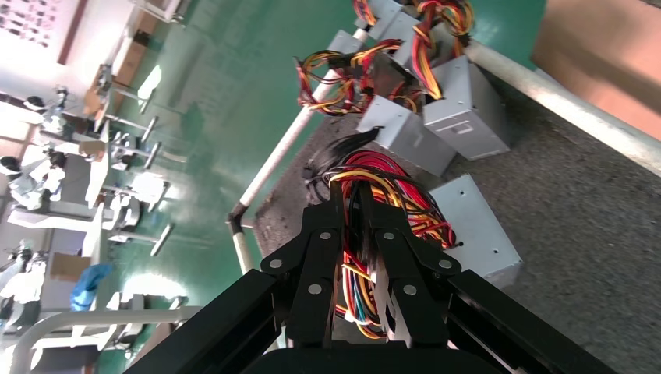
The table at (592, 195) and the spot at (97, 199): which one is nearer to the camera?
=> The table at (592, 195).
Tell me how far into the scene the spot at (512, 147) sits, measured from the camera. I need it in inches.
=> 20.5 in.
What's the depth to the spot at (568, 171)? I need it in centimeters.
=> 46.0 cm.
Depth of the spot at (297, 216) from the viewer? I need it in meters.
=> 0.855 m.
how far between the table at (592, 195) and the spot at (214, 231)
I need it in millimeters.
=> 3139 mm.
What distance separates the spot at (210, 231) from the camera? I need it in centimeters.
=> 325.0 cm.
